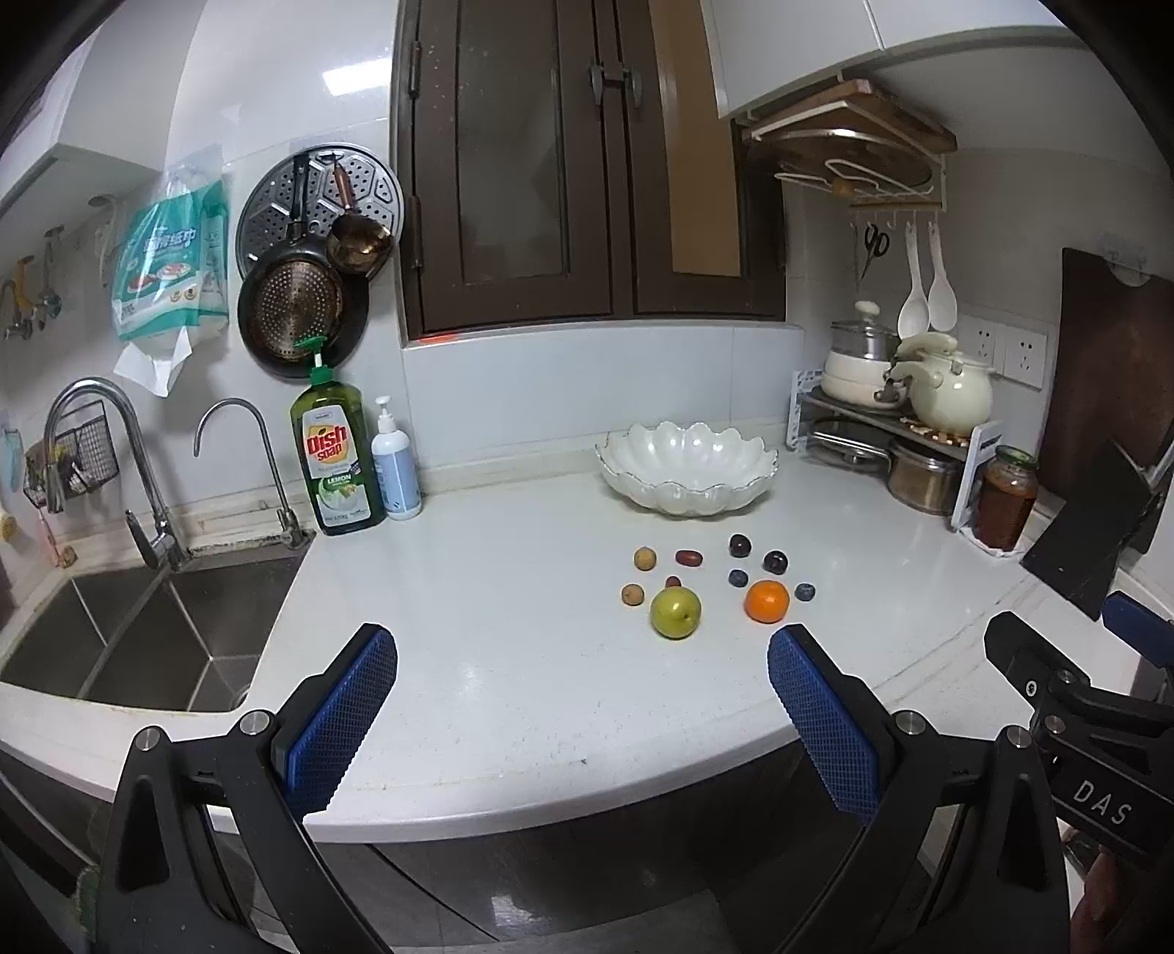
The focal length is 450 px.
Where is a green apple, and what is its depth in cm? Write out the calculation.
Pixel: (674, 614)
Opposite edges: (650, 612), (701, 612)
Size in the image = 701 - 650 = 51 px
Actual size ≈ 4.8 cm
Distance = focal length * actual size / size in the image = 450 * 4.8 / 51 = 42.4 cm
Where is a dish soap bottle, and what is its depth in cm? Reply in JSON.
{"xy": [328, 412], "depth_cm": 54.9}
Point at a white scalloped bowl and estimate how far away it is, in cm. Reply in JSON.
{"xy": [658, 459], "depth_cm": 77.8}
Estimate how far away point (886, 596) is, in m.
0.424
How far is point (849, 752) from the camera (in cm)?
6.5
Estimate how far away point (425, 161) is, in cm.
57.4
